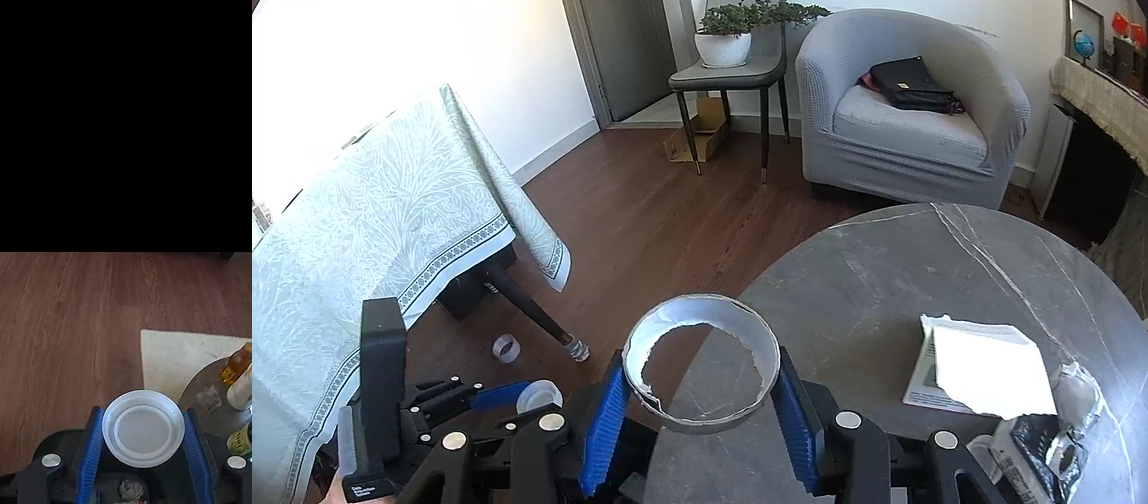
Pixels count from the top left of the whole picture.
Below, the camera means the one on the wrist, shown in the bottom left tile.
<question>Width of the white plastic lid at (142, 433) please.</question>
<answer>3.9 cm</answer>
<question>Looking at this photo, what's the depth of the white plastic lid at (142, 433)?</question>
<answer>11.7 cm</answer>
